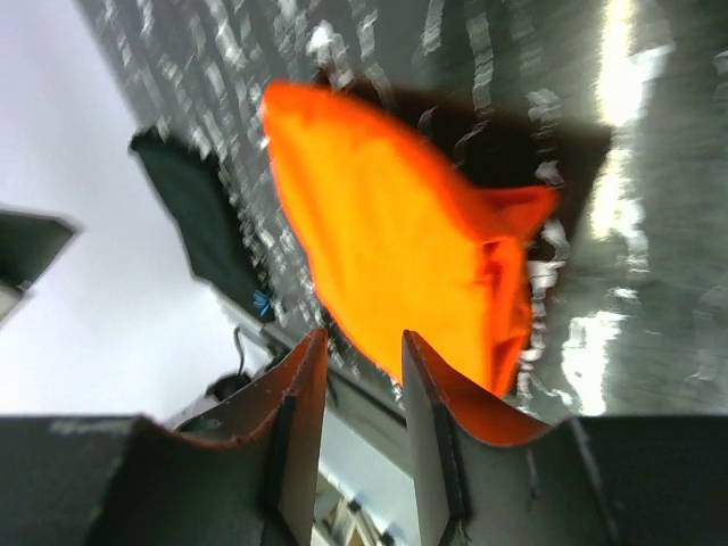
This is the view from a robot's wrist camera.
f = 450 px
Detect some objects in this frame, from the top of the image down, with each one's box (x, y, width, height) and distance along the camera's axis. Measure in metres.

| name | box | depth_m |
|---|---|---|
| orange cloth | [264, 83, 293, 313] | 0.261 |
| black cloth | [130, 129, 144, 194] | 0.592 |

